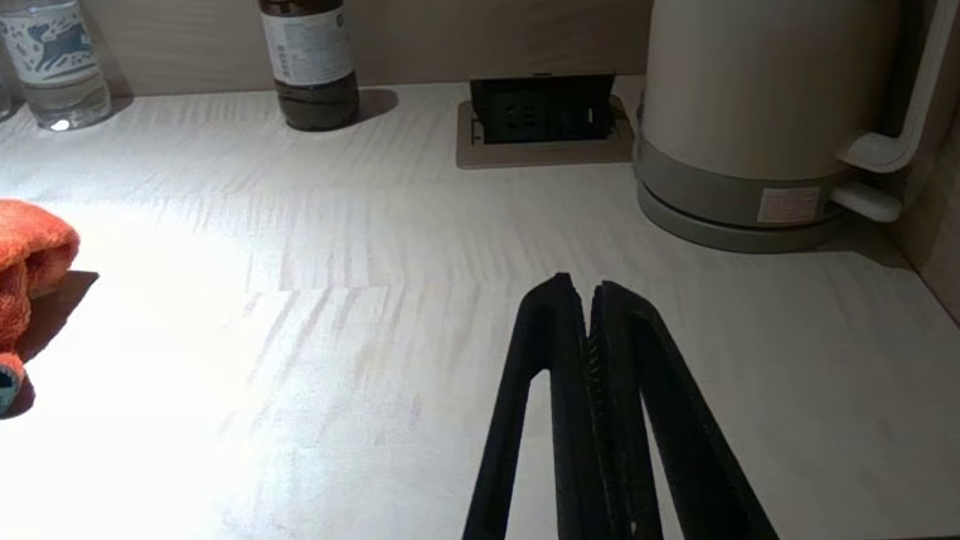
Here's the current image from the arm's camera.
(1) What's the minimum gripper opening that fits around the white care label located at <309, 52>?
Solution: 0.059 metres.
(2) Tell me how far into the scene the white care label located at <309, 52> sits, measured from the camera.
Solution: 0.616 metres.
